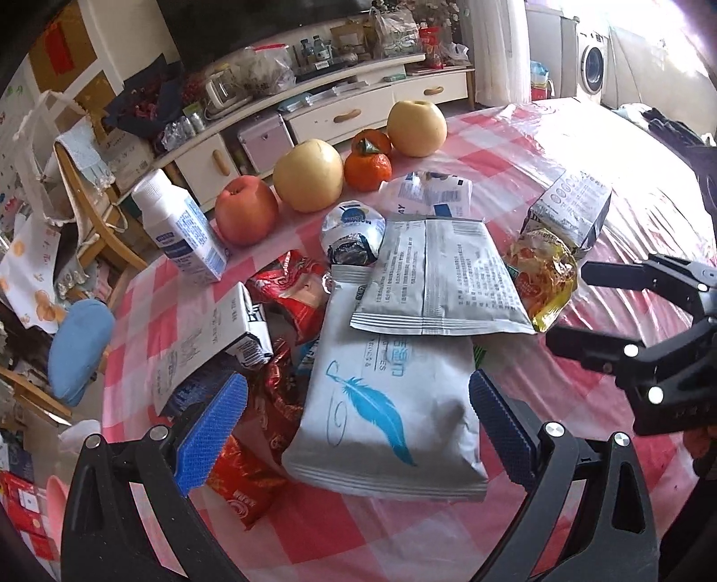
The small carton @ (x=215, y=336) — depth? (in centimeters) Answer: 16.7 centimeters
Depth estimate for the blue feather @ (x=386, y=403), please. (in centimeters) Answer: 11.5 centimeters
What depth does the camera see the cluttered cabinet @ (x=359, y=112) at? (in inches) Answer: 44.7 inches
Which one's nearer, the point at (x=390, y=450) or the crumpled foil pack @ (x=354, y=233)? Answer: the point at (x=390, y=450)
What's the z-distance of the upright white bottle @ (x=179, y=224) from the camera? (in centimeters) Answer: 21.2 centimeters
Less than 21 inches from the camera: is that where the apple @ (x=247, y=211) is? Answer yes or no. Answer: yes
